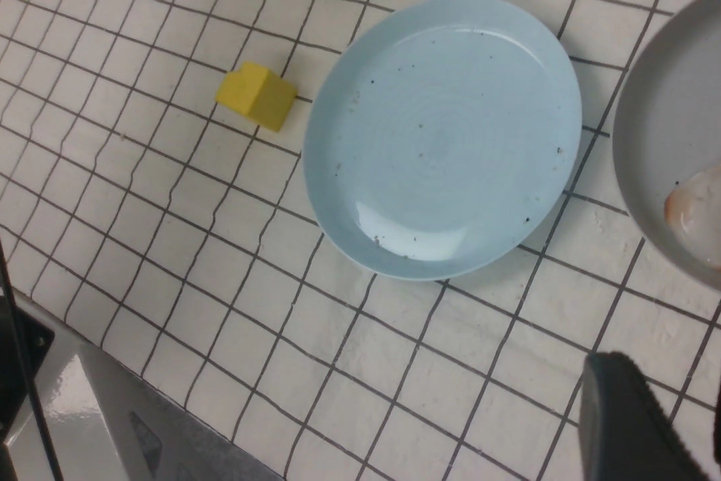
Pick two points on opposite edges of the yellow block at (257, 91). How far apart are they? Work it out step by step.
Actual size ≈ 3.6 cm
Edge pixels: (245, 116), (268, 70)
Size in pixels = √((268 - 245)² + (116 - 70)²) = 51 px
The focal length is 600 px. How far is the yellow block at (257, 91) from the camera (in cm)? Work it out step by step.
Depth = focal length × actual size / size in pixels = 600 × 3.6 / 51 = 42.4 cm
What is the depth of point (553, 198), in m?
0.348
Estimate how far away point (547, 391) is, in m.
0.336
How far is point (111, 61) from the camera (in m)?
0.536
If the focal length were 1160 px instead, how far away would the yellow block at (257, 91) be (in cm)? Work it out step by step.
Depth = focal length × actual size / size in pixels = 1160 × 3.6 / 51 = 81.9 cm
